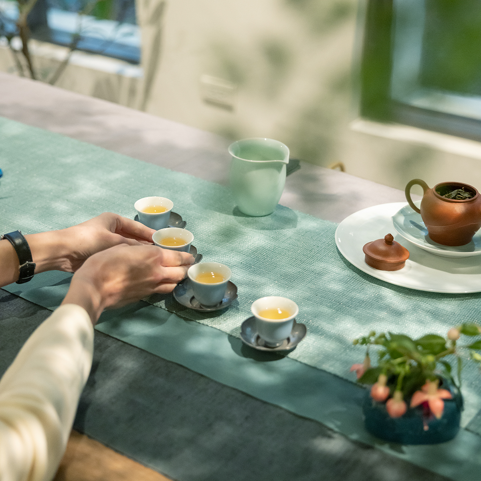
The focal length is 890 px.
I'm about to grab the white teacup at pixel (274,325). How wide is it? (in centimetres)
Probably around 6.1 centimetres.
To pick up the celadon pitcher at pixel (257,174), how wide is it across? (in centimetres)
Something like 8.6 centimetres.
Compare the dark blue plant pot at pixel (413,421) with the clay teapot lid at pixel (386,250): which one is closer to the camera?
Should be the dark blue plant pot.
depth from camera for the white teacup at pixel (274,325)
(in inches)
Approximately 41.1 inches.
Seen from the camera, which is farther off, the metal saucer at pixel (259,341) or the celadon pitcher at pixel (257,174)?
The celadon pitcher is the more distant one.
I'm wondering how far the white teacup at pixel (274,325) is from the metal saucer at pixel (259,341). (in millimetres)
46 millimetres or so.
